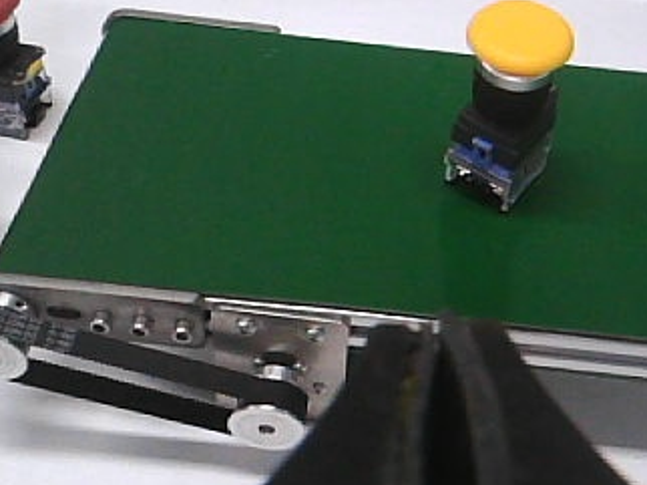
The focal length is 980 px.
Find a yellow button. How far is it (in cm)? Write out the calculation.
Pixel: (521, 39)
Edges: (467, 38), (573, 38)
Apparent size = 573 - 467 = 106 px
Physical size ~ 3.6 cm
Depth = focal length * physical size / apparent size = 980 * 3.6 / 106 = 33.3 cm
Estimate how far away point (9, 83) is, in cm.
45.6
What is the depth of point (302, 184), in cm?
38.4
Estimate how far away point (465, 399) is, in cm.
9.8
